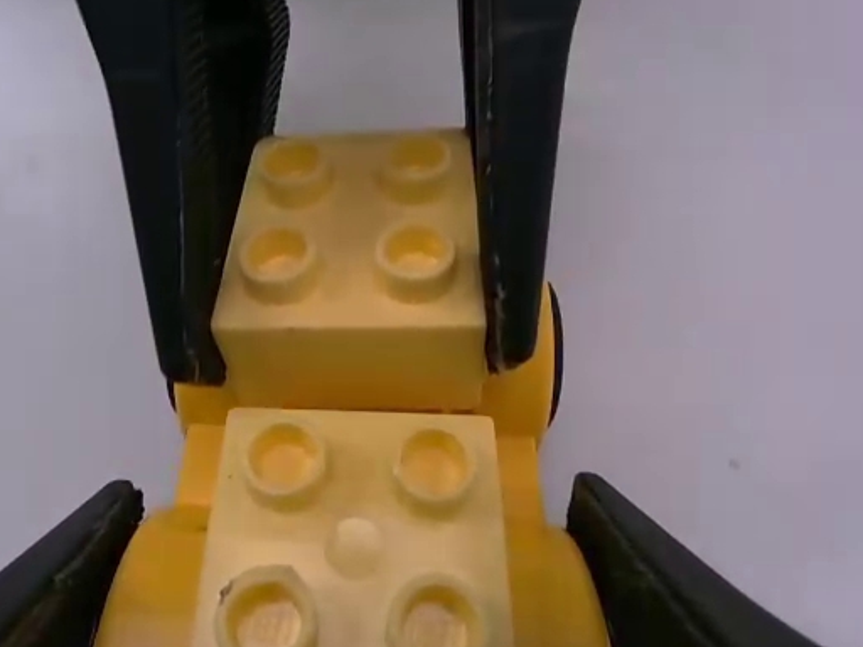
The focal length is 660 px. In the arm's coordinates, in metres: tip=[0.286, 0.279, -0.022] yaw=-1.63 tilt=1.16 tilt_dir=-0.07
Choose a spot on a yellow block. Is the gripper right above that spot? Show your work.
Yellow block: pixel (353, 352)
Where the gripper would land: (355, 517)
Error right in the picture ~ 0.000 m
Error up in the picture ~ 0.006 m
Picture right, in the arm's axes = (cos(yaw), sin(yaw)) = (cos(-1.63), sin(-1.63)) = (-0.059, -0.998)
Picture up, in the arm's axes = (-sin(yaw), cos(yaw)) = (0.998, -0.059)
Move = error right * picture right + error up * picture up = 0.000 * (-0.059, -0.998) + 0.006 * (0.998, -0.059) = (0.006, 0.000) m
Target = tip + move = (0.286, 0.279) + (0.006, 0.000) = (0.292, 0.279) m
Distance to move = sqrt(0.006**2 + 0.000**2) = 0.006 m
Lined up (within 0.02 m)? 0.006 < 0.02, so yes
